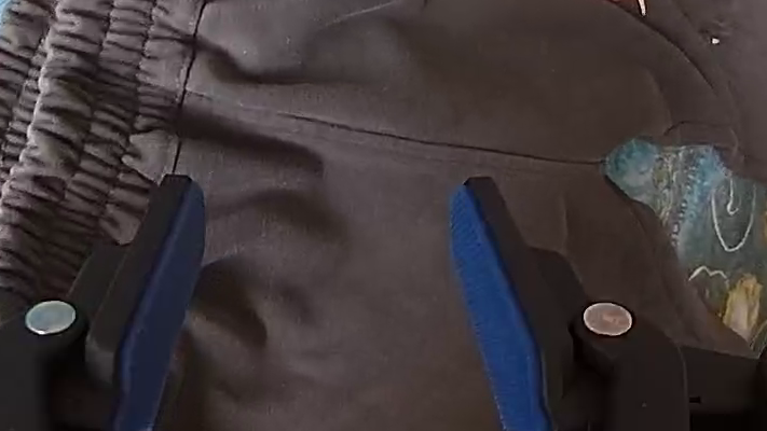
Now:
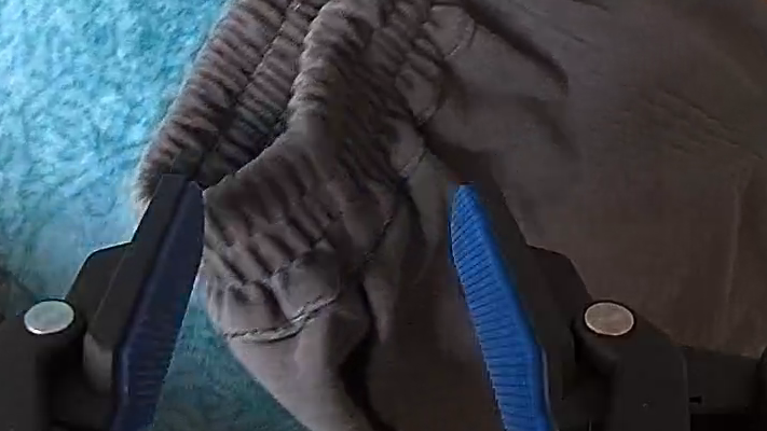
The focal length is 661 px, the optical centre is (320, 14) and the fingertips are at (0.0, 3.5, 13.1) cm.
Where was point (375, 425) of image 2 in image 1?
out of view
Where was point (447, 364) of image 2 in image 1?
out of view
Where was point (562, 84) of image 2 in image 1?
[308, 165]
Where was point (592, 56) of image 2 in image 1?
[341, 126]
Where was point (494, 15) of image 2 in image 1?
[210, 121]
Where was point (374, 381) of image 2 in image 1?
out of view
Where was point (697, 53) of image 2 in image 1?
[479, 81]
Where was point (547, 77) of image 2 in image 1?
[285, 164]
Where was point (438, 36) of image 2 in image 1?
[140, 165]
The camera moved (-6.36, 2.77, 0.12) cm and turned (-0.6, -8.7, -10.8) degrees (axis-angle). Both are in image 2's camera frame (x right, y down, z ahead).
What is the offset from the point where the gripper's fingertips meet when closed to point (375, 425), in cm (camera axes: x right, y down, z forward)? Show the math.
In image 1: out of view, so can't triangulate
Depth by eye ≈ 15.2 cm
Right of the camera ≈ 1.5 cm
Down from the camera ≈ 11.0 cm
From the fingertips = (right, down, depth) - fingertips = (1.5, 11.0, 15.2) - (0.0, 3.5, 13.1) = (1.5, 7.5, 2.1) cm
Would the fingertips close on that exact spot? no
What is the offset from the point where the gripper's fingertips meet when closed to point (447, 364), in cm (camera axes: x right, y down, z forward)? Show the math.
In image 1: out of view, so can't triangulate
Depth by eye ≈ 16.5 cm
Right of the camera ≈ 3.6 cm
Down from the camera ≈ 9.9 cm
From the fingertips = (right, down, depth) - fingertips = (3.6, 9.9, 16.5) - (0.0, 3.5, 13.1) = (3.6, 6.4, 3.4) cm
Would the fingertips close on that exact spot? no
